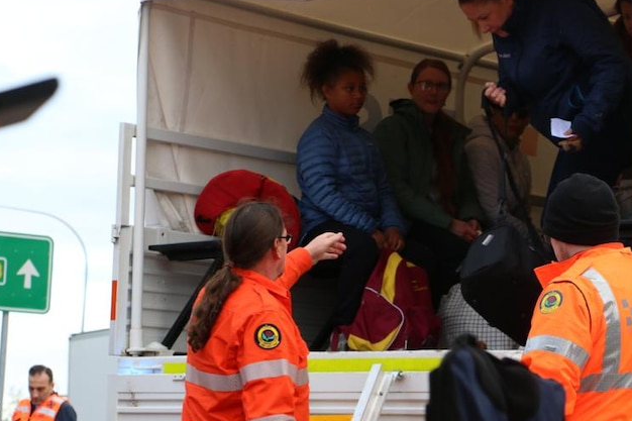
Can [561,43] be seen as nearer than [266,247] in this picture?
No

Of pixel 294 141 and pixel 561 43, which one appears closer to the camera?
pixel 561 43

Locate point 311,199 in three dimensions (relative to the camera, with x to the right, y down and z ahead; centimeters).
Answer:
(-2, -5, 655)

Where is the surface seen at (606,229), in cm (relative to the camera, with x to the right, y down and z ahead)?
(85, 6, 401)

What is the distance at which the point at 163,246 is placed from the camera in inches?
250

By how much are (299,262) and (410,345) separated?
1192 mm

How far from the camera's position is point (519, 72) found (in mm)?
6040

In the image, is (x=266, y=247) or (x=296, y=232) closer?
(x=266, y=247)

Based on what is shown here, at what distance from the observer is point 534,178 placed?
8.12 m

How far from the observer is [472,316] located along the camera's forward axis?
615 cm

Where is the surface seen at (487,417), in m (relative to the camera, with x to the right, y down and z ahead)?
(0.32, 0.39, 2.57)

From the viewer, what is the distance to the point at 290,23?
7.27 metres

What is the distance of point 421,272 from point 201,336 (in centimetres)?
226

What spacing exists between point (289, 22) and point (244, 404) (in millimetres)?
3437

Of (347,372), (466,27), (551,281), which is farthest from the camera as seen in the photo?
(466,27)

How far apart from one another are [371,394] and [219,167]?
195cm

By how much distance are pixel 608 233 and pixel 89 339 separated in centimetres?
1297

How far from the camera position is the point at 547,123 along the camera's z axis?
6.01 m

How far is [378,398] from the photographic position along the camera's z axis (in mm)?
5247

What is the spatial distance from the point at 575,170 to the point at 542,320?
7.74 ft

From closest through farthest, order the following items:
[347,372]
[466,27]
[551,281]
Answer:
[551,281], [347,372], [466,27]

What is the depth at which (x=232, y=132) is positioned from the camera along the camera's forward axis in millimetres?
6944

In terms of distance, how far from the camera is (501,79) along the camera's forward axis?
6201 mm
